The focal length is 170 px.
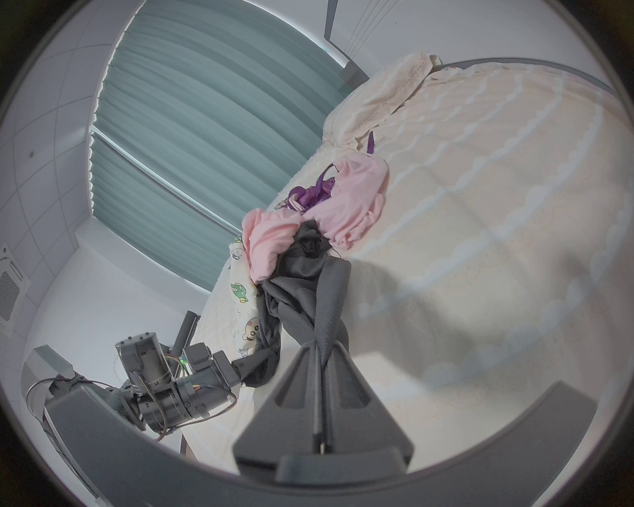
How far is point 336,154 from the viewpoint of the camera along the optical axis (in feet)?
1.678

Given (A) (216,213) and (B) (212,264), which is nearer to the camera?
(A) (216,213)

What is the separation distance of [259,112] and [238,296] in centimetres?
143.0

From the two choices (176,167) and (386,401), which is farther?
(176,167)

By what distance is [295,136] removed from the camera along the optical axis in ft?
3.982

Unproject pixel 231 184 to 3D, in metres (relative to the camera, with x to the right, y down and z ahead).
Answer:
(-0.803, -0.661, 1.463)

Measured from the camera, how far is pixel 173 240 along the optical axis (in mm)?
1896

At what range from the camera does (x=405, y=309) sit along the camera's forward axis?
0.134 m

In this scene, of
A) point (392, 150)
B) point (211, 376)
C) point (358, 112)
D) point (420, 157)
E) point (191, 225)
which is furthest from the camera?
point (191, 225)

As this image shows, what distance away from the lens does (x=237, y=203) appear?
63.07 inches

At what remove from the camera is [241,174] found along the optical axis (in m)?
1.410

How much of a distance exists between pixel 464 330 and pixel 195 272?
3.005 m

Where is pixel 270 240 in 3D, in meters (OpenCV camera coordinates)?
(-0.072, -0.021, 0.263)

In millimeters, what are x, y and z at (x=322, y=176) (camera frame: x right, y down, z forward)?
(14, -167, 353)

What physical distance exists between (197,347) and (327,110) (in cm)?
155.5

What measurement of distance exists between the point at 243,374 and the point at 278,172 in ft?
5.030

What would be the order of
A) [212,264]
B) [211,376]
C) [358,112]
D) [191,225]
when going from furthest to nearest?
[212,264]
[191,225]
[358,112]
[211,376]

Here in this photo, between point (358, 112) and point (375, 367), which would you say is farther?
point (358, 112)

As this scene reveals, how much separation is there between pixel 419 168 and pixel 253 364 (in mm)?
364

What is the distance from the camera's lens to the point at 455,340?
0.297 ft

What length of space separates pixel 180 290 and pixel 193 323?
0.576 m

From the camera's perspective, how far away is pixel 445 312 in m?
0.107

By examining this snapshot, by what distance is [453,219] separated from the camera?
13.5 cm
